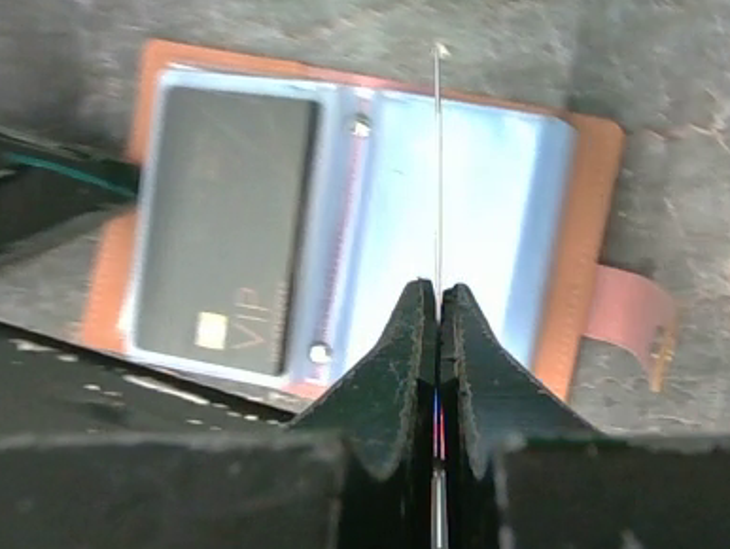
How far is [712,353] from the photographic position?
0.672 ft

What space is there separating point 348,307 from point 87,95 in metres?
0.122

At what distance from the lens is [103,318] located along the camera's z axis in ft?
0.889

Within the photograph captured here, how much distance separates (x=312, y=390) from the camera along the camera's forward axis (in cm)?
25.0

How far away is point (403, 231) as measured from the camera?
8.72 inches

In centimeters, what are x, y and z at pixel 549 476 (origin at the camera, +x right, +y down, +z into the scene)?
(0.8, 0.9, 3.3)

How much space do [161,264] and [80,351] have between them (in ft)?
0.191

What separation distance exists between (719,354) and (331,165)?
12.6 centimetres

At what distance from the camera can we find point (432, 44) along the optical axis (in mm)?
221

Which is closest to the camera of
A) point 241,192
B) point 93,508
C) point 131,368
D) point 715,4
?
point 93,508

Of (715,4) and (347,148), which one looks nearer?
(715,4)

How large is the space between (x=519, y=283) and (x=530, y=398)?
128 millimetres

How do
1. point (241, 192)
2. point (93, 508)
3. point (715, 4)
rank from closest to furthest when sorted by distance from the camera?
1. point (93, 508)
2. point (715, 4)
3. point (241, 192)

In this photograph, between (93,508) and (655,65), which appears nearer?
(93,508)

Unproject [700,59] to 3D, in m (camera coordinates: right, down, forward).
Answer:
(0.094, -0.060, 0.195)

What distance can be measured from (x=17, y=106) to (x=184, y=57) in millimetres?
71

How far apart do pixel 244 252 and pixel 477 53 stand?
95mm

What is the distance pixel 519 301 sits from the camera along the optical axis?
8.48 inches

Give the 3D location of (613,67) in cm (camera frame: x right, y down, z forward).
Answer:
(7.2, -6.0, 20.3)

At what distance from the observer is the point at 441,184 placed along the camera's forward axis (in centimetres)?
21.5

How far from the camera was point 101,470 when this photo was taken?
0.036 metres

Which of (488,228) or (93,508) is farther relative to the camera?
(488,228)

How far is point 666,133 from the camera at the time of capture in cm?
20.1
